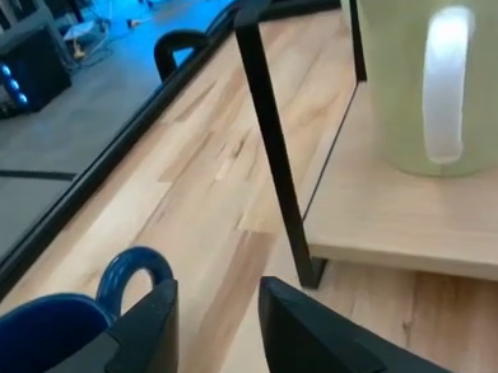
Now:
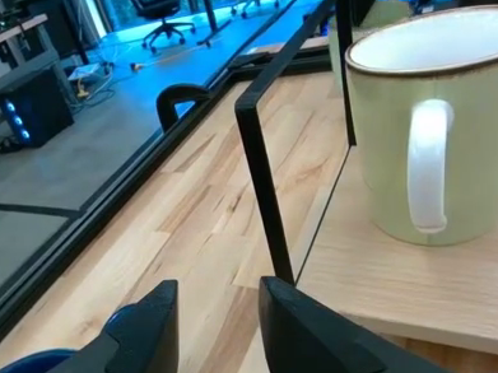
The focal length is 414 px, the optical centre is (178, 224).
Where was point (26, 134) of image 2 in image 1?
[23, 98]
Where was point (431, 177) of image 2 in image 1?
[449, 95]
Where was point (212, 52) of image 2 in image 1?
[210, 4]
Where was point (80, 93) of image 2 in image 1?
[77, 53]
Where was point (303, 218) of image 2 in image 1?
[307, 163]
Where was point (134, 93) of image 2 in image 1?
[132, 51]
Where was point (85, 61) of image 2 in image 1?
[80, 19]
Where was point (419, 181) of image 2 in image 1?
[436, 101]
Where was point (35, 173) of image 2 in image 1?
[35, 138]
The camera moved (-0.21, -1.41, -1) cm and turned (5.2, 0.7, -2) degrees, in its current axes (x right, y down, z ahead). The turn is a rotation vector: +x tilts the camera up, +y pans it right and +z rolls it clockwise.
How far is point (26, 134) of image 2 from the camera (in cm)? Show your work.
Match in image 1: (23, 98)
Lens distortion: small
With the camera's turn undone = (23, 98) rotated by (-5.2, -0.7, 2) degrees = (25, 132)
Disparity in y = 132 - 134 = -2 px, too small to triangulate
Depth ≈ 337.4 cm
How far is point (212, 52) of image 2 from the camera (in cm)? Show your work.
Match in image 1: (210, 4)
Lens distortion: small
With the camera's turn undone = (210, 4) rotated by (-5.2, -0.7, 2) degrees = (210, 51)
Disparity in x = 210 - 212 = -2 px, too small to triangulate
Depth ≈ 415.7 cm
